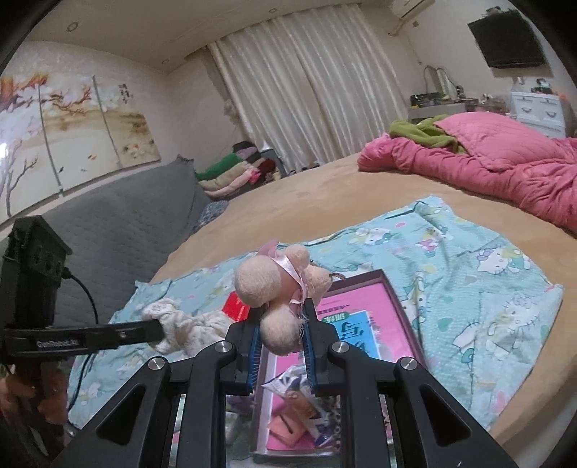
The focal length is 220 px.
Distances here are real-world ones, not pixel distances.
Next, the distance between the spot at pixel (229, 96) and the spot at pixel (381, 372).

As the crow flies, the spot at pixel (229, 96) to the spot at pixel (381, 372) is 319.5 centimetres.

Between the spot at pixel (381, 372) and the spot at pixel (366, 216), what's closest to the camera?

Looking at the spot at pixel (381, 372) and the spot at pixel (366, 216), what sits nearer the lens is the spot at pixel (381, 372).

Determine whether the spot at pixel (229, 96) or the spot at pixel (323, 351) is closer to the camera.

Of the spot at pixel (229, 96) and the spot at pixel (323, 351), the one in front from the camera's view is the spot at pixel (323, 351).

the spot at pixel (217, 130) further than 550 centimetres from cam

no

